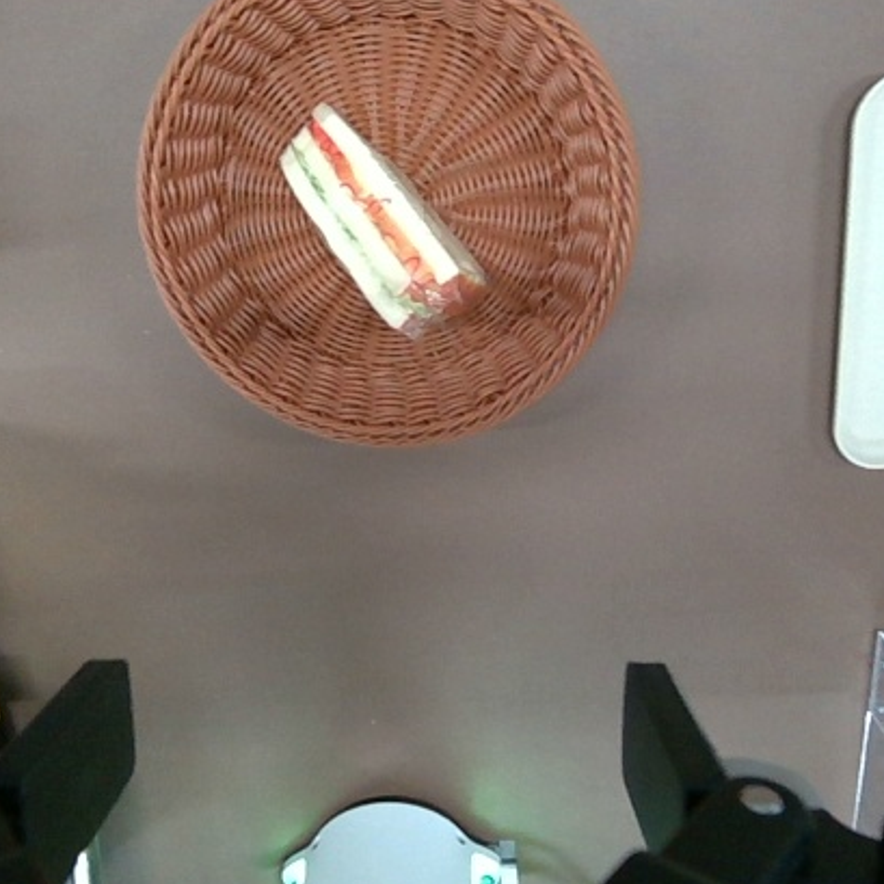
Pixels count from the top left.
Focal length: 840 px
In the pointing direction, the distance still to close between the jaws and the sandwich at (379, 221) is 306 millimeters.
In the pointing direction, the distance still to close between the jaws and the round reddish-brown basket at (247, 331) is 388 millimeters.
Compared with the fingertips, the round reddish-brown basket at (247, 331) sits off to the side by 114 millimeters to the left.
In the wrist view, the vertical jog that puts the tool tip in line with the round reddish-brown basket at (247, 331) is 37 millimeters up.
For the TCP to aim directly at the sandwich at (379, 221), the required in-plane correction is 22 millimeters to the left and 102 millimeters up.
